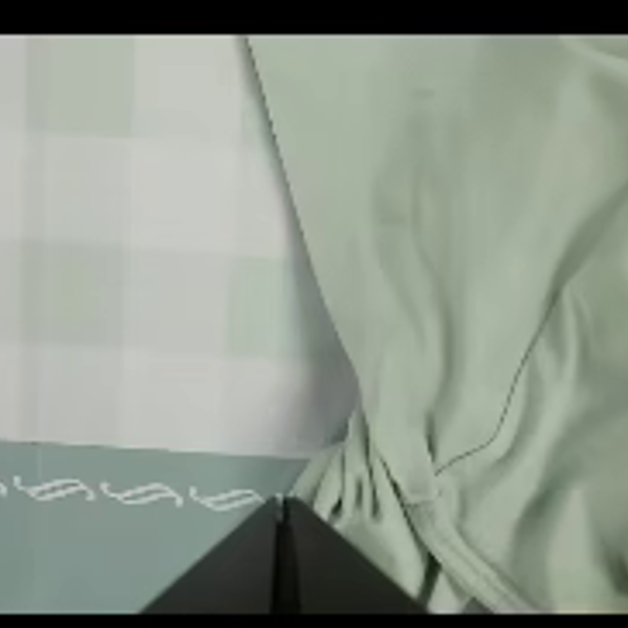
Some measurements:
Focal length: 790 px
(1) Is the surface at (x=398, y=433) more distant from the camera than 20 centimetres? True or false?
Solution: True.
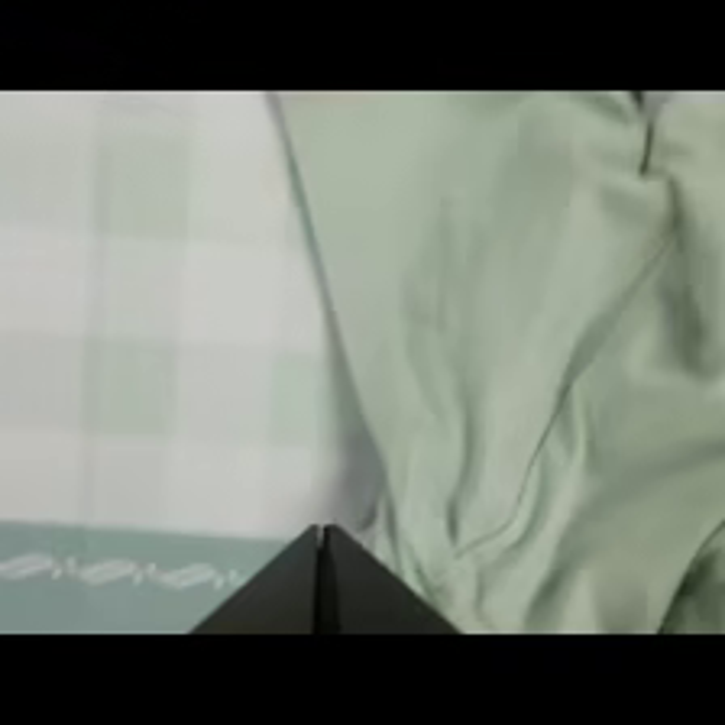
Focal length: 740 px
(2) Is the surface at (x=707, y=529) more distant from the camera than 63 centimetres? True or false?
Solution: False.
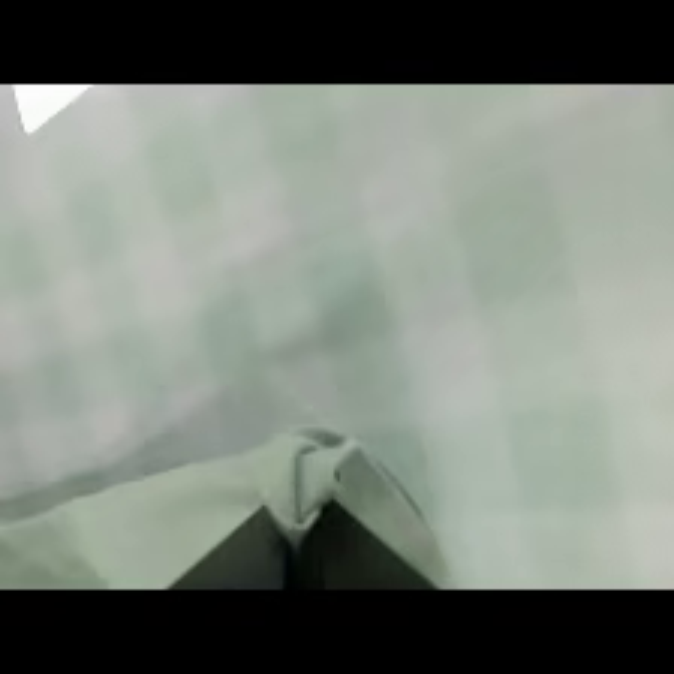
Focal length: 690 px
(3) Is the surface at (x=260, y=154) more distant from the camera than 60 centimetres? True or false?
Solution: False.
